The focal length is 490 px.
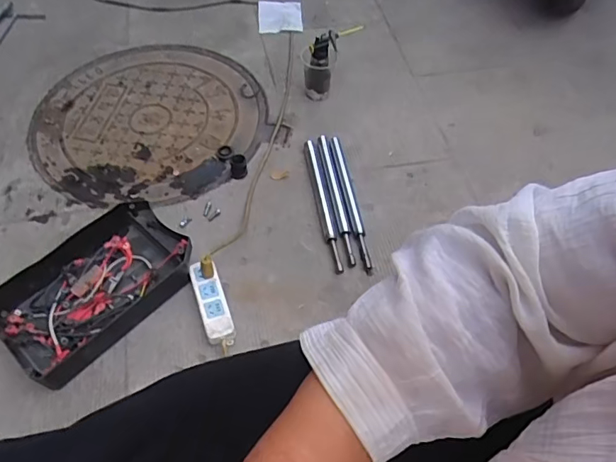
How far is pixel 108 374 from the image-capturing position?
3.010 feet

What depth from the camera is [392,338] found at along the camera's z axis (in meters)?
0.266

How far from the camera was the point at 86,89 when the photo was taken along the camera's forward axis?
4.536 feet

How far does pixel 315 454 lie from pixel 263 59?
1366 millimetres

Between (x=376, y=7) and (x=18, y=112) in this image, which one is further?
(x=376, y=7)

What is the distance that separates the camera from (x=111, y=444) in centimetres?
41.3

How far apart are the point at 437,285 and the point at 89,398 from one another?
815 mm

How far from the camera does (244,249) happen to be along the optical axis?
1.056 meters

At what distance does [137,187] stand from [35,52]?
0.683 m

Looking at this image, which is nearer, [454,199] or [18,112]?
[454,199]

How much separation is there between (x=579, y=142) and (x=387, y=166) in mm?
565

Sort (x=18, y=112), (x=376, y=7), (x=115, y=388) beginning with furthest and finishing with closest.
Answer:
(x=376, y=7) → (x=18, y=112) → (x=115, y=388)

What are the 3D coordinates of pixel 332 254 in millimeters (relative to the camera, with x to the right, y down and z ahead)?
(52, 52, 1070)

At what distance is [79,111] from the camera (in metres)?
1.324

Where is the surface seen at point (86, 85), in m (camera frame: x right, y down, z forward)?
(-0.626, -0.412, 1.391)

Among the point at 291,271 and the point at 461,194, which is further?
the point at 461,194

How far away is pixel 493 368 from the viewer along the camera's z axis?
11.14 inches

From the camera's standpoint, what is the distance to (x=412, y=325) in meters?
0.265

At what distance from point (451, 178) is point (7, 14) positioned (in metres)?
1.458

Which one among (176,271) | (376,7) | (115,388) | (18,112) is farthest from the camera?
(376,7)

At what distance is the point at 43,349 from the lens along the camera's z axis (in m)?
0.918

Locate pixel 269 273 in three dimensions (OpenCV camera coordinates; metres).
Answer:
(-0.082, 0.089, 1.036)

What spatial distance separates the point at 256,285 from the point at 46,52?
3.491 feet
